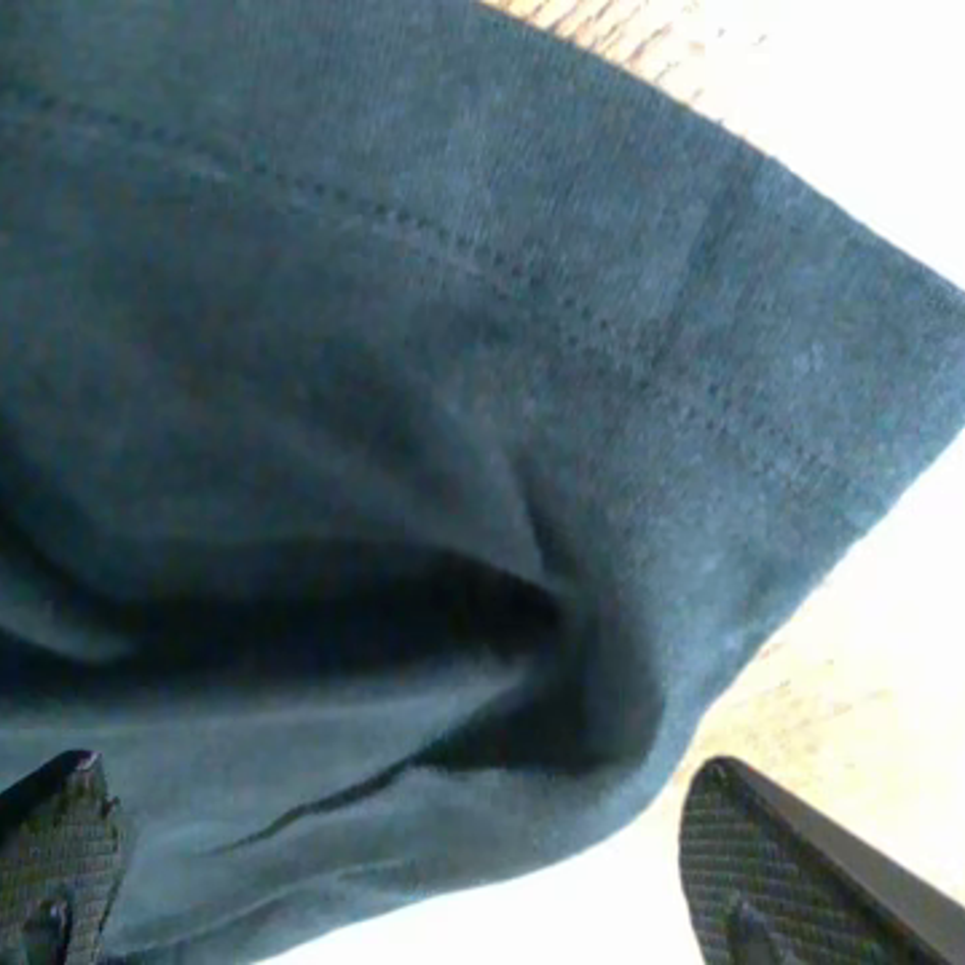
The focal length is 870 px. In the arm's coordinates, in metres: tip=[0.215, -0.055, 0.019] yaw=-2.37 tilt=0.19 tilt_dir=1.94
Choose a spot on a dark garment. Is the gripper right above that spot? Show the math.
Dark garment: at (234, 398)
Where the gripper would land: (410, 644)
Offset right in the picture ≈ -0.020 m
Offset up in the picture ≈ 0.034 m
Picture right, in the arm's axes = (cos(yaw), sin(yaw)) = (cos(-2.37), sin(-2.37)) = (-0.717, -0.697)
Picture up, in the arm's axes = (-sin(yaw), cos(yaw)) = (0.697, -0.717)
Move = offset right · picture right + offset up · picture up = -0.020 · (-0.717, -0.697) + 0.034 · (0.697, -0.717) = (0.038, -0.010) m
Target = tip + move = (0.215, -0.055) + (0.038, -0.010) = (0.253, -0.065) m
Length of the move = √(0.038² + (-0.010)²) = 0.039 m
Lined up (within 0.02 m)? 0.039 ≥ 0.02, so no
